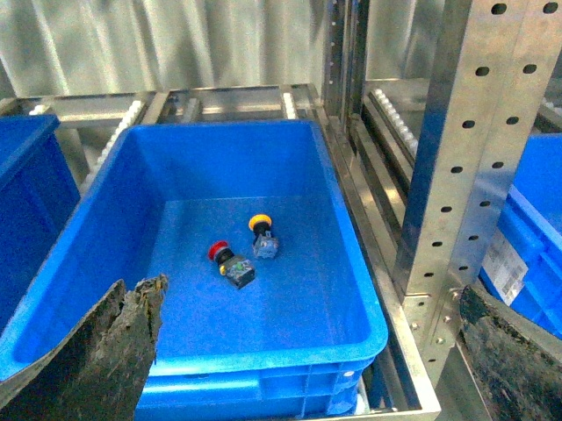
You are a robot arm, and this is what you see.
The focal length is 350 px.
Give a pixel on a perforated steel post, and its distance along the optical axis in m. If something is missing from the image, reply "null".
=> column 464, row 167, 0.334 meters
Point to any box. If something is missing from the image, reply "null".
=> column 360, row 308
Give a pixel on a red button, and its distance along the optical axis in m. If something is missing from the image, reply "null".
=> column 230, row 262, 0.556 meters
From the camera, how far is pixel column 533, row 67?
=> 0.281 meters
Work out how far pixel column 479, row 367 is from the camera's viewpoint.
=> 0.091 meters
